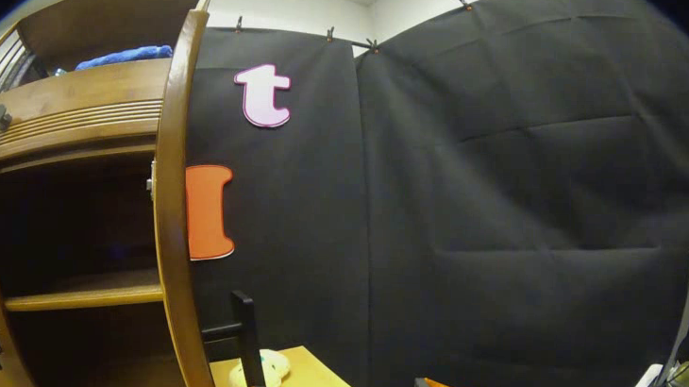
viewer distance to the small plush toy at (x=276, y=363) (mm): 699
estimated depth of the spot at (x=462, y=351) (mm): 740
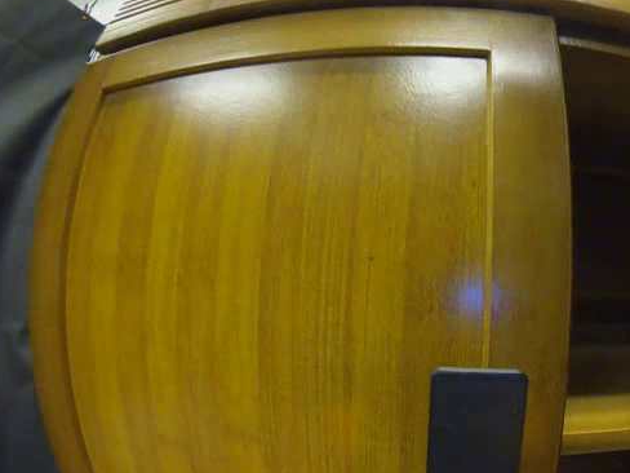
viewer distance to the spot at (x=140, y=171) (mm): 194
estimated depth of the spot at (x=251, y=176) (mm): 176
